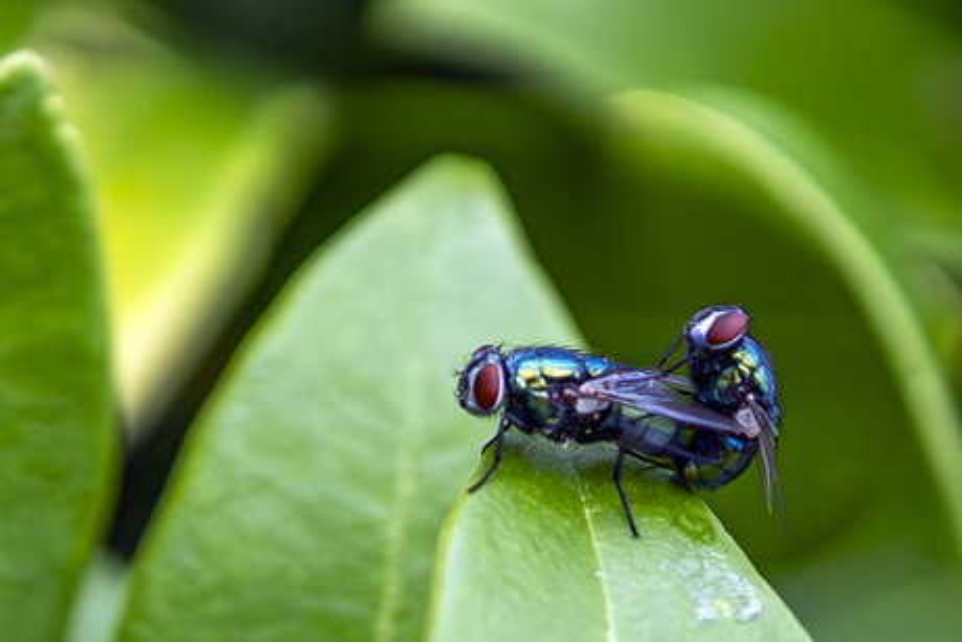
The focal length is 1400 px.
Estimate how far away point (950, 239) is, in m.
0.086
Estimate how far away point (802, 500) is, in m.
0.085
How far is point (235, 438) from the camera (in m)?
0.059
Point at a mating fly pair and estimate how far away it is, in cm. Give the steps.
Pixel: (643, 402)
Edges: (459, 390), (776, 410)
Span in the image = √((776 − 459)² + (410 − 390)²) = 318 px
Actual span ≈ 1.3 cm
Depth = focal length × actual span ÷ span in the image = 1400 × 1.3 ÷ 318 = 5.7 cm
